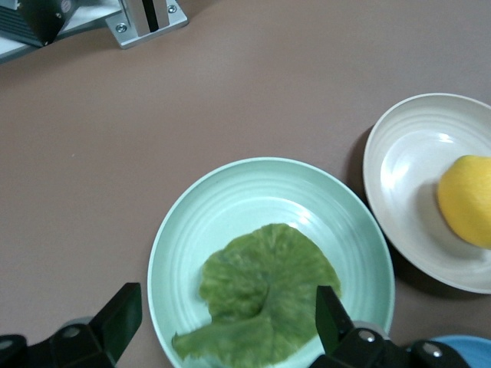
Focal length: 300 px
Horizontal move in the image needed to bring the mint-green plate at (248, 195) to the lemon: right.
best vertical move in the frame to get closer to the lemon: up
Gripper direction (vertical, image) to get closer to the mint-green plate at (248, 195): up.
